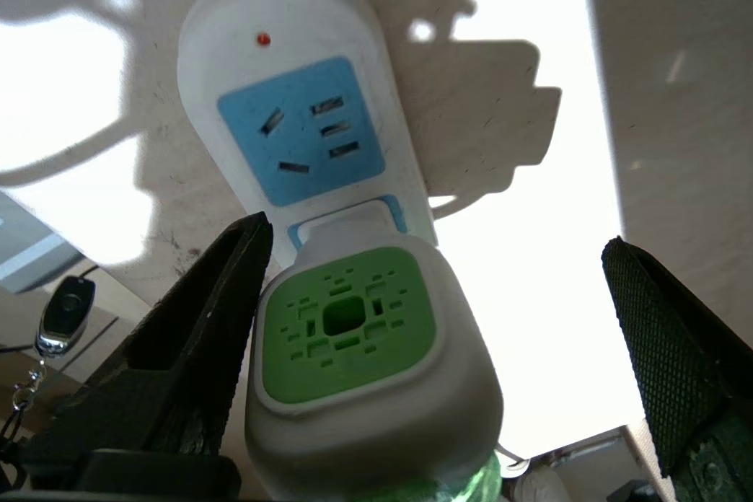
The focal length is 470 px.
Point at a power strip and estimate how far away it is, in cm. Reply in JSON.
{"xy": [285, 74], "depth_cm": 11.3}
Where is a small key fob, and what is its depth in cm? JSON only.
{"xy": [68, 309], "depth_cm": 34.7}
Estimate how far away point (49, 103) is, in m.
0.14
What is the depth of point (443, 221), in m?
0.19
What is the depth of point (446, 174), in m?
0.17
